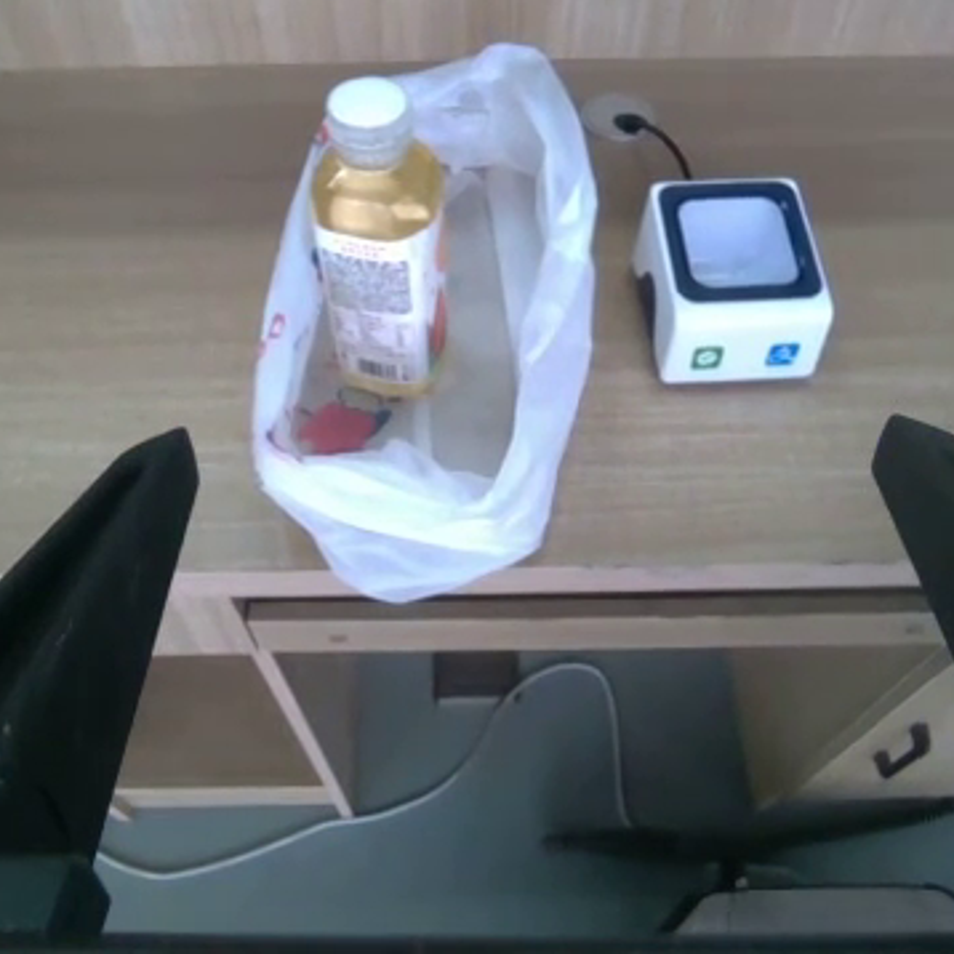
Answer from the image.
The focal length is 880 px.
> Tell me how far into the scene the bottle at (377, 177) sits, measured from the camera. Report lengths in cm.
Roughly 38.9 cm from the viewpoint.
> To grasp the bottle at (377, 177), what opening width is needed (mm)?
Around 58 mm across.
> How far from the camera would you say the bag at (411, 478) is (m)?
The depth is 0.374 m.
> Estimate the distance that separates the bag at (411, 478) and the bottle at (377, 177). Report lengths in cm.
Just about 13.6 cm.
